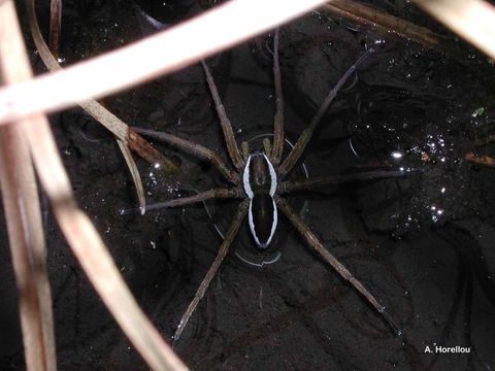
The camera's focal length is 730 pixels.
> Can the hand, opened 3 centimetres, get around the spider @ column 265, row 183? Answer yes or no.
no
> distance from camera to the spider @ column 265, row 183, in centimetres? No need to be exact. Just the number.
13
